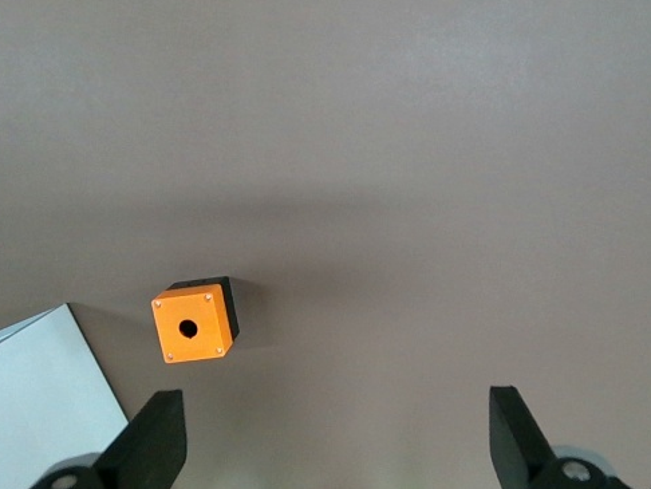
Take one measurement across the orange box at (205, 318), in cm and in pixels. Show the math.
Actual span ≈ 8.8 cm
Edges: (157, 328), (234, 313)
Apparent span = sqrt((234 - 157)^2 + (328 - 313)^2) = 78 px
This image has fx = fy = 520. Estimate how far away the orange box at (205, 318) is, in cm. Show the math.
Depth = focal length * actual span / apparent span = 520 * 8.8 / 78 = 58.7 cm
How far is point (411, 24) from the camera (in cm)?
57.7
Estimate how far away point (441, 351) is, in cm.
64.8
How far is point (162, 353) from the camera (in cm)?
65.4
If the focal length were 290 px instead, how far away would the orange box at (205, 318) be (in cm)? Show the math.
Depth = focal length * actual span / apparent span = 290 * 8.8 / 78 = 32.7 cm
